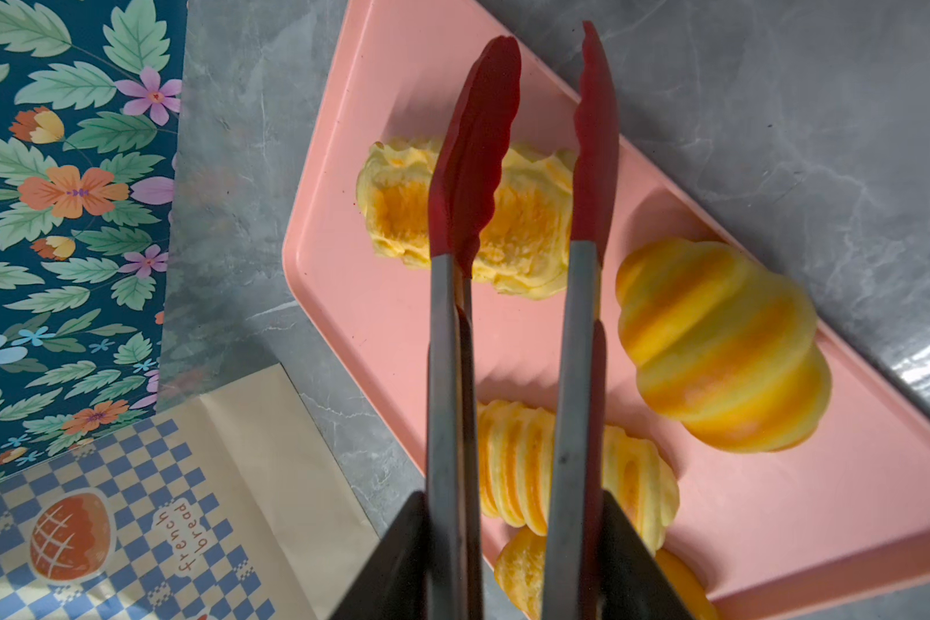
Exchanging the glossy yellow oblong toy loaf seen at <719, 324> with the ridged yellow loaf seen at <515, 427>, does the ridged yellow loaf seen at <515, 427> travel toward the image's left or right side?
right
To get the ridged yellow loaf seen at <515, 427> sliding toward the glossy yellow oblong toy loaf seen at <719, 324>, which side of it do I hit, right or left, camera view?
left
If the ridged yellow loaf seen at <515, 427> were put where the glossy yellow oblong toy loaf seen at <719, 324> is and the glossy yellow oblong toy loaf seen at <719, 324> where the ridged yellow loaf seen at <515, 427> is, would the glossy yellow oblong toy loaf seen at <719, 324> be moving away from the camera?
yes
